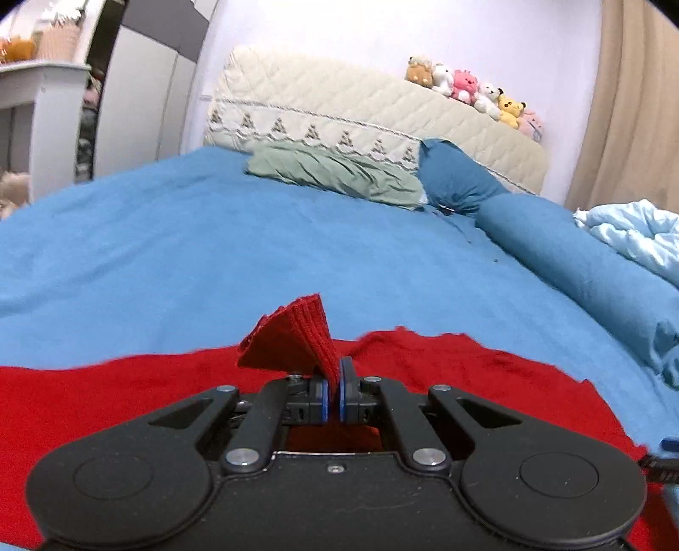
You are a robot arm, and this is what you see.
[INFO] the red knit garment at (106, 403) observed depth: 15.3 centimeters
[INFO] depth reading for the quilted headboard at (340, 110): 131.9 centimeters
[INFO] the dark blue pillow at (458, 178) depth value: 128.2 centimeters
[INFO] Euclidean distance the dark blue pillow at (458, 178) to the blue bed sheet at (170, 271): 130.7 centimeters
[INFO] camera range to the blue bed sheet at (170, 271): 32.0 centimeters
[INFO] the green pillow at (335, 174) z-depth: 104.1 centimeters
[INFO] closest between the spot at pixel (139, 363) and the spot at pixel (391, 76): The spot at pixel (139, 363)
